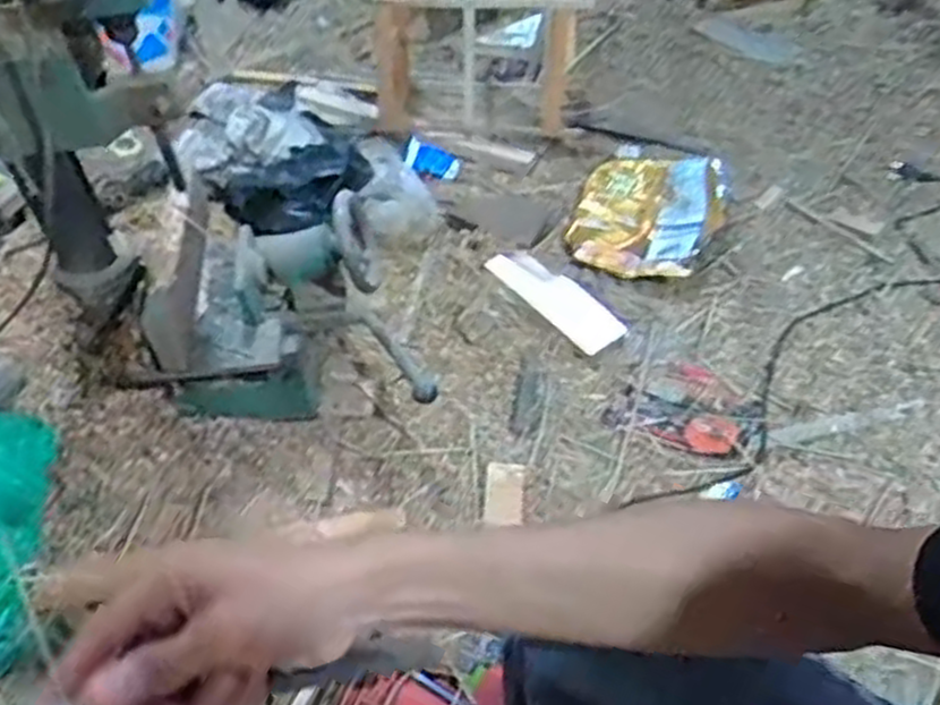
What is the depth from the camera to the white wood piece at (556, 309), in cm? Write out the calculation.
Edges: (499, 254), (607, 346)
Actual size parallel to the image plane ≈ 20.7 cm
Size in pixels = sqrt((607 - 499)^2 + (346 - 254)^2) = 142 px
Focal length ≈ 890 px
Depth = focal length * actual size / size in pixels = 890 * 20.7 / 142 = 129.7 cm
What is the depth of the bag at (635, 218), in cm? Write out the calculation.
Edges: (571, 216), (727, 215)
Actual size parallel to the image plane ≈ 24.6 cm
Size in pixels = sqrt((727 - 571)^2 + (216 - 215)^2) = 156 px
Depth = focal length * actual size / size in pixels = 890 * 24.6 / 156 = 140.3 cm
